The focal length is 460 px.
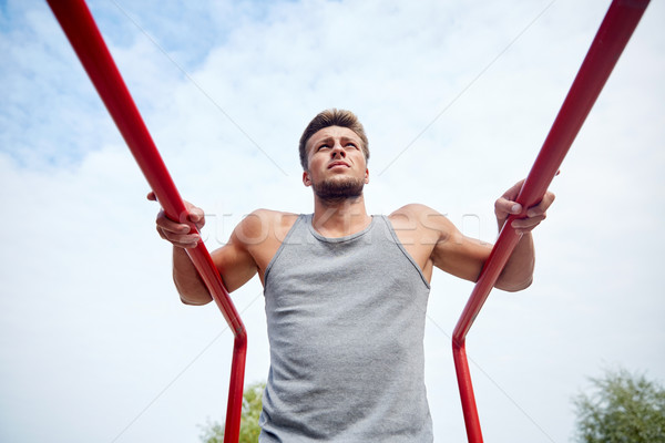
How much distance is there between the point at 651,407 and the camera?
38.0 ft

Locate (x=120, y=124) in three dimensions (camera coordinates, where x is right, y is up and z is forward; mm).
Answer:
(-369, 169, 798)

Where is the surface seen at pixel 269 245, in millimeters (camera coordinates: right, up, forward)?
(-216, -82, 1586)

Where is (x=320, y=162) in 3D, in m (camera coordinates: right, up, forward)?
(-0.05, 0.23, 1.79)

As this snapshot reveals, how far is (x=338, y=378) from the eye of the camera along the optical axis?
1224 millimetres

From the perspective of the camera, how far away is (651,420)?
11.3 meters

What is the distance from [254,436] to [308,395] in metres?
9.87

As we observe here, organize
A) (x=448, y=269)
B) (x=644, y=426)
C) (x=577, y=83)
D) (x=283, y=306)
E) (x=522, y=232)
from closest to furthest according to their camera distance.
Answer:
1. (x=577, y=83)
2. (x=522, y=232)
3. (x=283, y=306)
4. (x=448, y=269)
5. (x=644, y=426)

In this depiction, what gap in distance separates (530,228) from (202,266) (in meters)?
0.85

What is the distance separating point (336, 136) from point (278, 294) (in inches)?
28.9

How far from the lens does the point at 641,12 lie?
631 millimetres

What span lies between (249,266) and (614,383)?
13928 millimetres

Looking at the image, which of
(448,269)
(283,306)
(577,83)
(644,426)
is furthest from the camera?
(644,426)

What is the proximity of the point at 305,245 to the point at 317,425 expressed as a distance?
583mm

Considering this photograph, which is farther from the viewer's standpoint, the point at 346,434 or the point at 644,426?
the point at 644,426

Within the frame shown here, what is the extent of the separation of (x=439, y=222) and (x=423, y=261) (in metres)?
0.19

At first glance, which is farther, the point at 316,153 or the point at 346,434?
the point at 316,153

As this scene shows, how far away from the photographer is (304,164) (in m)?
2.08

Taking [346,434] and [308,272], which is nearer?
[346,434]

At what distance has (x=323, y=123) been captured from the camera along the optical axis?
200cm

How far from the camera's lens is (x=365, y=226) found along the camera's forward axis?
1.68 metres

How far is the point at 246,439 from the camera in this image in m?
10.3

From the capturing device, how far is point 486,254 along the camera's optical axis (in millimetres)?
1568
